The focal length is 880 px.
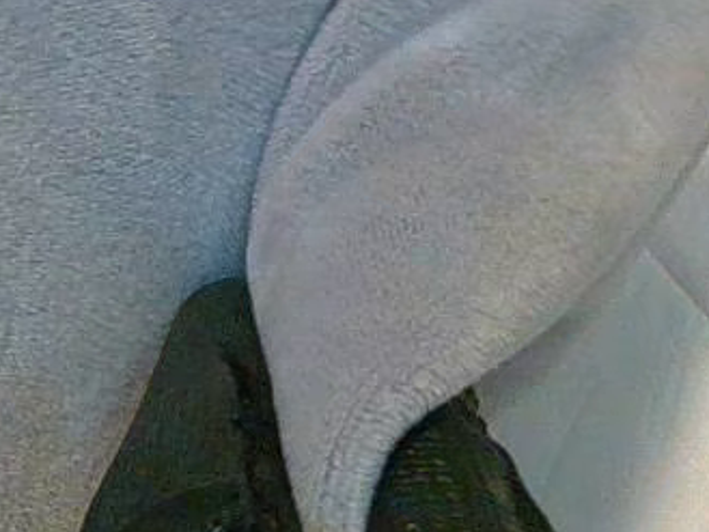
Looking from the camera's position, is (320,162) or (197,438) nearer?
(197,438)

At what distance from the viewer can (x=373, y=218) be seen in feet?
0.268

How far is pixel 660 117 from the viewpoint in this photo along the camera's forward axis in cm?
9.6

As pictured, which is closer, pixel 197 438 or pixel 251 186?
pixel 197 438

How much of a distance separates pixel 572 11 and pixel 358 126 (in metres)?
0.026

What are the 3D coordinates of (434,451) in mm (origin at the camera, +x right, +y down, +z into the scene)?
(6, 14, 67)

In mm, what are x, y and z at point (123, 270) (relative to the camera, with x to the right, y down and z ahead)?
(-25, 1, 91)

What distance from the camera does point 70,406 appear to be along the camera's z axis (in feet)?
0.281

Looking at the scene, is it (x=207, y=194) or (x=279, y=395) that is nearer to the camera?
(x=279, y=395)

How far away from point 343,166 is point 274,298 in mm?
15

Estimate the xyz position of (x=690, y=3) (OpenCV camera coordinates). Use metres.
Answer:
(0.036, -0.029, 0.103)

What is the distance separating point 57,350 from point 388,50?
0.047 m

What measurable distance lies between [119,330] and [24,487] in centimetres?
1.8

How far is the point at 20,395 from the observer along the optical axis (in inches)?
3.28

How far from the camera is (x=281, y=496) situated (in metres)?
0.066

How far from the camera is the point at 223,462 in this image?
0.065 m

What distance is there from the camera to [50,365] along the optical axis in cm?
8.5

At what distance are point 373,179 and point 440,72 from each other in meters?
0.014

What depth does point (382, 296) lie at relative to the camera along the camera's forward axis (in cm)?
7.6

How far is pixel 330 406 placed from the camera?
0.069m
